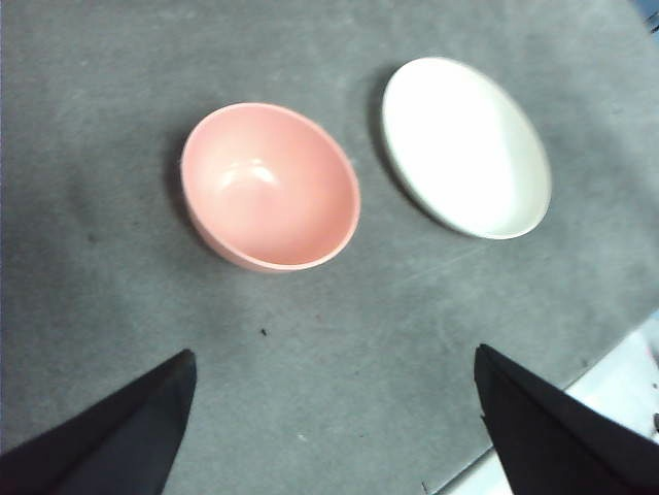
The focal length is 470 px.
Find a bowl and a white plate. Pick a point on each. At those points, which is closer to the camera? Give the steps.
Bowl: at (271, 190), depth: about 36.1 cm
White plate: at (467, 155), depth: about 48.4 cm
Compare the depths: 36.1 < 48.4
Closer to the camera: bowl
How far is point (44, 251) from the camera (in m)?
0.28
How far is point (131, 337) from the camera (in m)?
0.28
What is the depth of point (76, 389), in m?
0.26
